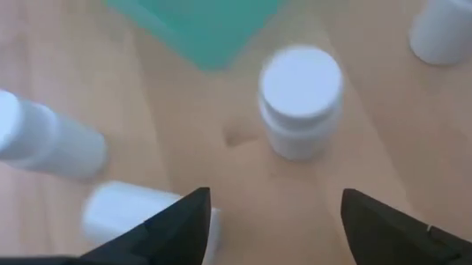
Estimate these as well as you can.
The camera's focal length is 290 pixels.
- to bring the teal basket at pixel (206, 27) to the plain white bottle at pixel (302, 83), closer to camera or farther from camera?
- closer
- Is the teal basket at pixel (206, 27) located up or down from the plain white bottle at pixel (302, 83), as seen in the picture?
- up
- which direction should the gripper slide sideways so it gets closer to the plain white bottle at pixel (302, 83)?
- right
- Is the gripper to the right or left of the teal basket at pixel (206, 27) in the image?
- right
